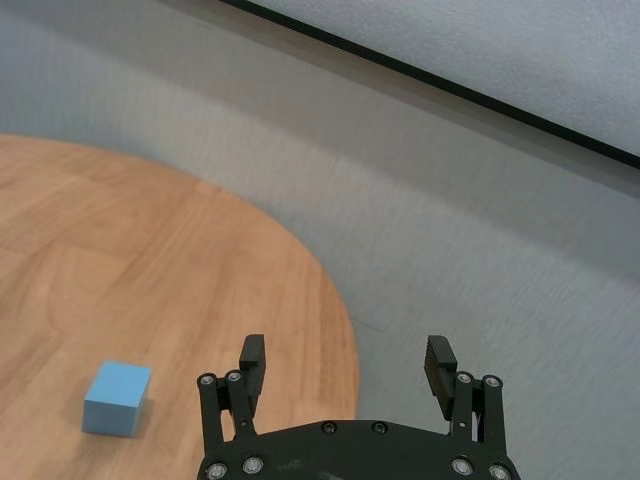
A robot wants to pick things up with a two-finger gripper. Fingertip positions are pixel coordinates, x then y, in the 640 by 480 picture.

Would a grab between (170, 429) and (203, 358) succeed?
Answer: No

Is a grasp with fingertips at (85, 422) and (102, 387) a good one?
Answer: No

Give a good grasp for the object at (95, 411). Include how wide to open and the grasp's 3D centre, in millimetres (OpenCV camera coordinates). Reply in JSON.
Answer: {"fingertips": [[73, 400], [160, 413]], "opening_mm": 53, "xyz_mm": [-130, 106, 252]}

